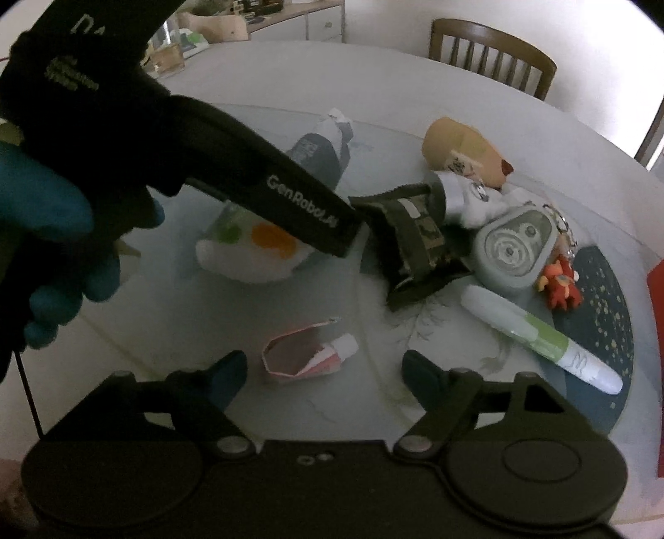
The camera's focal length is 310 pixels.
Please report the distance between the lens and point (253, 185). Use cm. 9.1cm.
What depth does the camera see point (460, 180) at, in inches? 7.9in.
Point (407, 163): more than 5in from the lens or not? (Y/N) Y.
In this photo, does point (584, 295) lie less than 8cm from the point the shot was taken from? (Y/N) N.
